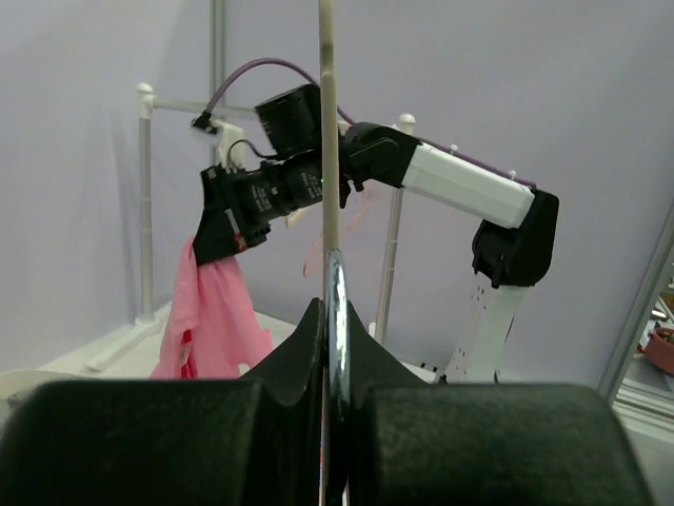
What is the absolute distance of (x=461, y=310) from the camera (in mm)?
949

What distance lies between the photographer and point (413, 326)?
101.0 cm

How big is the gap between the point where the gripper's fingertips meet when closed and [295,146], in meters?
0.30

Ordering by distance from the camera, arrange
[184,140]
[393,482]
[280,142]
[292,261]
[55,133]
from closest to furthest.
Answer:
[393,482], [280,142], [55,133], [184,140], [292,261]

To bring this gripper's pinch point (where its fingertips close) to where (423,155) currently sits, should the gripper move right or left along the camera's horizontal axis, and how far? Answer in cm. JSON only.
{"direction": "right", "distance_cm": 9.6}

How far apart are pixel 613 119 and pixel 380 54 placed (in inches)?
18.45

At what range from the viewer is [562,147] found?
0.78m

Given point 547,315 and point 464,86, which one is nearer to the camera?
point 464,86

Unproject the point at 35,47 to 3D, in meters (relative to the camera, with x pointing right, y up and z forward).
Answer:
(-0.501, 0.345, 0.671)

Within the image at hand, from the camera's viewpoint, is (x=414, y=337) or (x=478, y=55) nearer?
(x=478, y=55)

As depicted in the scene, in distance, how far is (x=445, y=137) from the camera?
0.86 meters

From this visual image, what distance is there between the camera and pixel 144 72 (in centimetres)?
86.1

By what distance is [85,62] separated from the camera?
2.454ft

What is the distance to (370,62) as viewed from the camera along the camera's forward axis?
0.89m

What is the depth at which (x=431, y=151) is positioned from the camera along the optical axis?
452 millimetres

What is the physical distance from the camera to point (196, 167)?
106.5 cm

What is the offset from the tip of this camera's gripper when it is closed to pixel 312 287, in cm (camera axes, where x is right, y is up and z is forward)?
(-6.9, -6.3, 96.1)

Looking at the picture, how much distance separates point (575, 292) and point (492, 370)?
1.194 feet

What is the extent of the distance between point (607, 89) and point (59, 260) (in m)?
1.08

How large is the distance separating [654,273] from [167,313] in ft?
3.44

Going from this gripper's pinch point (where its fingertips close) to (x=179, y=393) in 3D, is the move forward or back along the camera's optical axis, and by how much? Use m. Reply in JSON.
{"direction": "back", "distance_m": 0.116}

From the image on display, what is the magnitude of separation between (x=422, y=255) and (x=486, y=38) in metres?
0.46

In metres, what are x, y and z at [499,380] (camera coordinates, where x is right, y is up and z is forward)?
(0.360, -0.275, 0.913)

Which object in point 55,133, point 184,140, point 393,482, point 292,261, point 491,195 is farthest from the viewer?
point 292,261

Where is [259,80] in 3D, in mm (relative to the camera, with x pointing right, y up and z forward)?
(-194, 433, 1004)

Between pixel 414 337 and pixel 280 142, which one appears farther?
pixel 414 337

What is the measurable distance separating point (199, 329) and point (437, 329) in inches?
25.07
